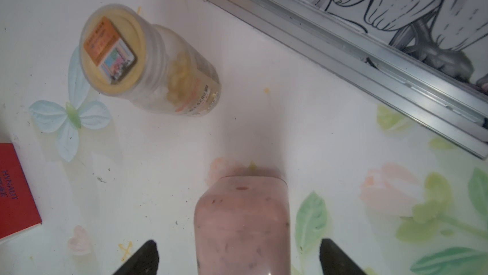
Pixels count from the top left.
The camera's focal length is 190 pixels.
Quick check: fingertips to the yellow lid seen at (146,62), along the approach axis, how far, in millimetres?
33 mm.
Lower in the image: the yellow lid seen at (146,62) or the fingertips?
The fingertips are lower in the image.
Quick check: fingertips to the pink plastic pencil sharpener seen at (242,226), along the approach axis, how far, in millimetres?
7 mm.
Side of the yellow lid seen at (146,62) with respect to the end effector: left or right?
Pretty sure it's left.
